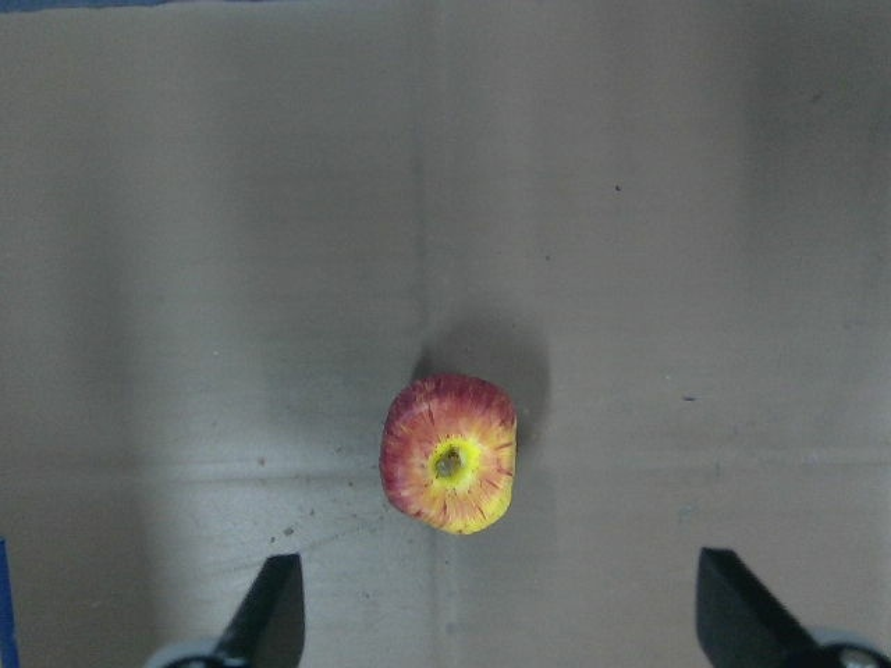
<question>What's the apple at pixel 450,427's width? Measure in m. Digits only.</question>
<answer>0.057</answer>
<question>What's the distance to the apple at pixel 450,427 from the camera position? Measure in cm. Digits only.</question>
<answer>27.0</answer>
